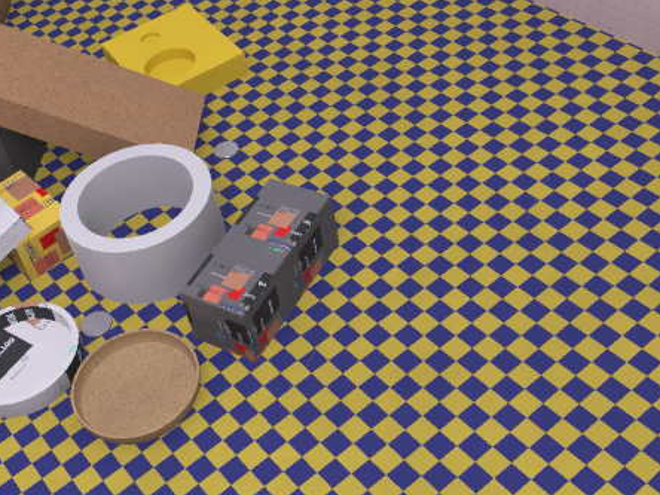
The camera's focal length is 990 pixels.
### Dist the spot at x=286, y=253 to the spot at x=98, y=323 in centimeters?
13 cm

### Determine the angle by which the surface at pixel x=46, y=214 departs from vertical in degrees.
90°

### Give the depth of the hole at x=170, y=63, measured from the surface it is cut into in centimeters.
1 cm

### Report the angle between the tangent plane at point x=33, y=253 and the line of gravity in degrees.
0°

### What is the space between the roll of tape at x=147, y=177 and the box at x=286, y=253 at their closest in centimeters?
2 cm

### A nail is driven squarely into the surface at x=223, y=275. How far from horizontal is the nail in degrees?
90°

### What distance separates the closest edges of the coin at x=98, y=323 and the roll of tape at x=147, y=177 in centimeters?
1 cm

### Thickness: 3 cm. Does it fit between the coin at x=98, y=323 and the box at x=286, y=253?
Yes

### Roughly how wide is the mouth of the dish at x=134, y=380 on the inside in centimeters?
7 cm

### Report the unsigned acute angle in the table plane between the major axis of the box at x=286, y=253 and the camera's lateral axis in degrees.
61°

